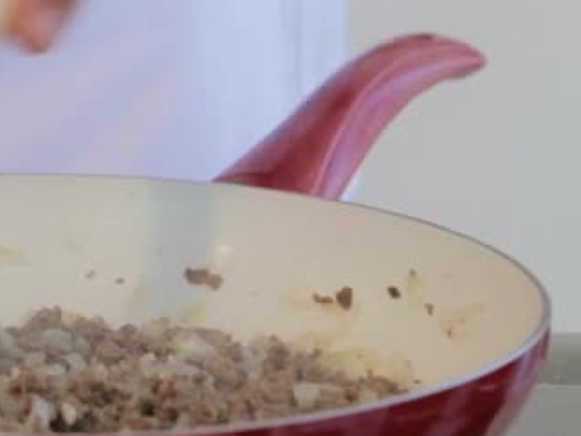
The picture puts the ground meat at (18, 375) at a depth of 71.3 cm.
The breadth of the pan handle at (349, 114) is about 2.6 cm.
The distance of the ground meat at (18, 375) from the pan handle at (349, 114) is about 18.4 cm.
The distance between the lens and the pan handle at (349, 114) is 83.7 cm.
